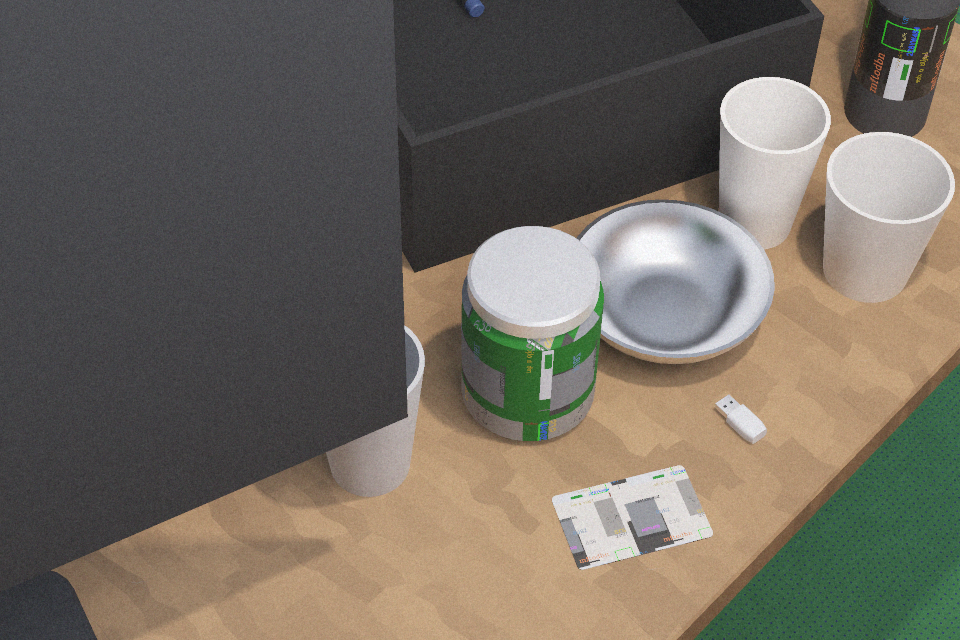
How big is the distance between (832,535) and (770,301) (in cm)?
84.1

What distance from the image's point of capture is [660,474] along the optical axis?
1.090 m

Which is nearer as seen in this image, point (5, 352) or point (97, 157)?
point (97, 157)

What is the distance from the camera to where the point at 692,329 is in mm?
1159

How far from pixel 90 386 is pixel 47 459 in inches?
1.89

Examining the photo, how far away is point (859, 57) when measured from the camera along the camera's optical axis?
1248 millimetres

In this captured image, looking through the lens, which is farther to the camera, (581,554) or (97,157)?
(581,554)

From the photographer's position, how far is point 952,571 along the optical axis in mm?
1886

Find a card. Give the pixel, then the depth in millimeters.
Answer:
(631, 517), 1070 millimeters

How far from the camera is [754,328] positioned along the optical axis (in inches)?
44.04

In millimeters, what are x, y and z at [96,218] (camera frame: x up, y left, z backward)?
(42, 159, -733)

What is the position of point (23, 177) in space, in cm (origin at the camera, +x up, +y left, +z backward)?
(5.6, 18.0, -69.7)

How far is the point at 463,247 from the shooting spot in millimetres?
1195

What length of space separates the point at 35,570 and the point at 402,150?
0.374 m

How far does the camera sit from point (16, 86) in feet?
2.176

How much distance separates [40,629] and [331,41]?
1.461 feet

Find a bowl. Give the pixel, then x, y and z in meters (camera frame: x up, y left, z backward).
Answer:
(678, 280), at (0.026, -0.133, -1.185)

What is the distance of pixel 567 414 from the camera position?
1088 mm

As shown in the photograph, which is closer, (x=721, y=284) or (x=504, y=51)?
(x=721, y=284)
